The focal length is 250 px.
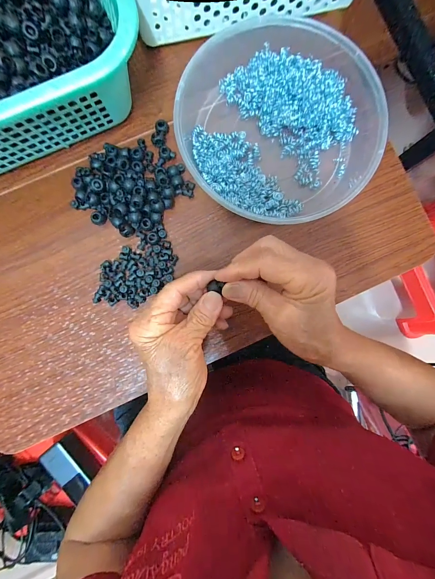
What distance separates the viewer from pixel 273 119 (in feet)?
0.99

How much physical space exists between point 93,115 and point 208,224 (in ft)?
0.55

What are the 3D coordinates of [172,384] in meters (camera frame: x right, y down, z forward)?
(-0.035, 0.074, 0.194)

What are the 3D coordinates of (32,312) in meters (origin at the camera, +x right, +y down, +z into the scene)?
(-0.217, 0.027, 0.292)

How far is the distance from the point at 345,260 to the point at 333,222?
4.9cm

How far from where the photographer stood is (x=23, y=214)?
29.6 cm

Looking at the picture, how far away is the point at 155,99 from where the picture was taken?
31.0cm

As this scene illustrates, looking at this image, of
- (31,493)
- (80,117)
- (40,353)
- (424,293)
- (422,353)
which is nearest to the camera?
(80,117)

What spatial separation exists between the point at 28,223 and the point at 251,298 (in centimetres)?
28.1

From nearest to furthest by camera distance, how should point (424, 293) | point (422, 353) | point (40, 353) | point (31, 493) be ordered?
point (40, 353)
point (31, 493)
point (424, 293)
point (422, 353)

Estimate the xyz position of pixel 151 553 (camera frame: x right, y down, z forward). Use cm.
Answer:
(-5.1, 20.3, 19.2)

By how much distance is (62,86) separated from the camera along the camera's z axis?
0.21 m

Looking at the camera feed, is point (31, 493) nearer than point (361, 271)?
No

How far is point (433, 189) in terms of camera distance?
0.82 meters

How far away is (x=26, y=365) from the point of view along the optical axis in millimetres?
290

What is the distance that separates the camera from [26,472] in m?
0.49

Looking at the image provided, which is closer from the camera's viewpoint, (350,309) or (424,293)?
(424,293)

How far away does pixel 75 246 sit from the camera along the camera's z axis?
30.0 centimetres

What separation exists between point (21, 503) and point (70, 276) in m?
0.49

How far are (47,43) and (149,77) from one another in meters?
0.11

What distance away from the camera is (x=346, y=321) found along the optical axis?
40.48 inches

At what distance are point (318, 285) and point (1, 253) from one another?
349 mm

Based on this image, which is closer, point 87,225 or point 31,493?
point 87,225
